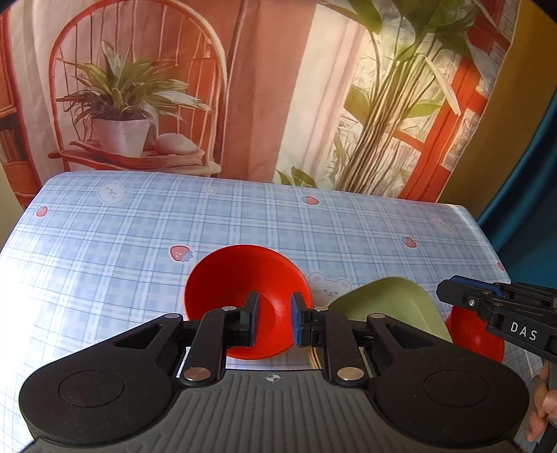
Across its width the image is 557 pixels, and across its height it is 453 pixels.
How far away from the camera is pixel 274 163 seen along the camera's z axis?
487 millimetres

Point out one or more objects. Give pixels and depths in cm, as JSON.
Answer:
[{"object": "red bowl", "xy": [244, 282], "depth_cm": 25.4}, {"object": "tablecloth", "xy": [139, 223], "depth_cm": 30.8}, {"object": "green bowl", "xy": [393, 307], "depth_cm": 25.6}]

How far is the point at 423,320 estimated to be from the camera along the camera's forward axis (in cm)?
23.5

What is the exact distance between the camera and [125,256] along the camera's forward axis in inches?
10.64

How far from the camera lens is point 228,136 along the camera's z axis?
442mm

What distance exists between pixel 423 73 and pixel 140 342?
1.596 ft

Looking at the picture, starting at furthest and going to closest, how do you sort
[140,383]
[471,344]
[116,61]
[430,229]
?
[430,229] > [116,61] > [471,344] > [140,383]

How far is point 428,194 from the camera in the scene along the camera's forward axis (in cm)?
49.4

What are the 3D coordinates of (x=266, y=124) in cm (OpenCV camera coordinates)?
(-1.3, -18.9, 42.4)

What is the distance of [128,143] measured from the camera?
42.1 centimetres

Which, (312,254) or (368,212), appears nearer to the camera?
(312,254)

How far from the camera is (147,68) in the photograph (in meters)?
0.322

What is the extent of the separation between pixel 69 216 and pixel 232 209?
0.815 feet

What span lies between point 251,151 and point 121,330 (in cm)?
37.4

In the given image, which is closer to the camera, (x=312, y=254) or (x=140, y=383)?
(x=140, y=383)

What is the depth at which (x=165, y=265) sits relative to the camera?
275mm

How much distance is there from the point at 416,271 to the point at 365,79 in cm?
31.2

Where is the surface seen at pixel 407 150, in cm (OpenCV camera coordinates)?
(25.7, -15.8, 43.5)
